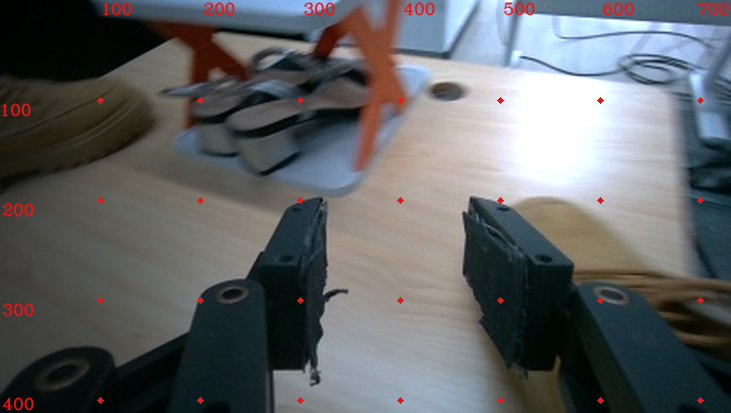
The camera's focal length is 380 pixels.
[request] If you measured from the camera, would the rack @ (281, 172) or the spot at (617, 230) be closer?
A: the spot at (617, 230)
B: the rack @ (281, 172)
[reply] A
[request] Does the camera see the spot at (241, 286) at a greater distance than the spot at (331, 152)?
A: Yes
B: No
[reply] B
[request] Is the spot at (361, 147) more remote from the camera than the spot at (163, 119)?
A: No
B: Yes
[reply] A
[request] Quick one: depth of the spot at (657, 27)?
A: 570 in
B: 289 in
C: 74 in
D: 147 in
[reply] C
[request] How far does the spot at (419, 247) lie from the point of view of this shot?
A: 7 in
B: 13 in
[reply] B
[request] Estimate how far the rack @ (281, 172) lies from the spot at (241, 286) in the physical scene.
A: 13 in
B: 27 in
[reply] A
